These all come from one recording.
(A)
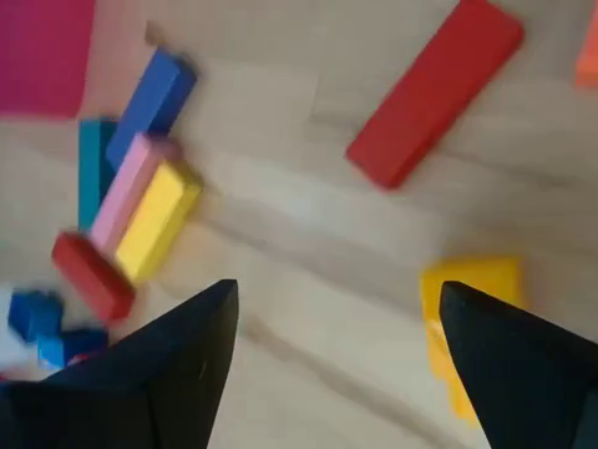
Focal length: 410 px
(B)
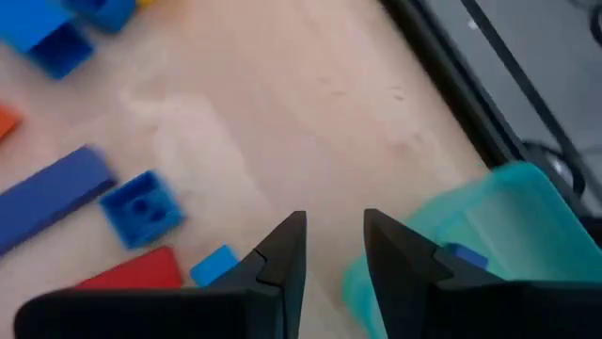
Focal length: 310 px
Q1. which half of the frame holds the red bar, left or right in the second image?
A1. left

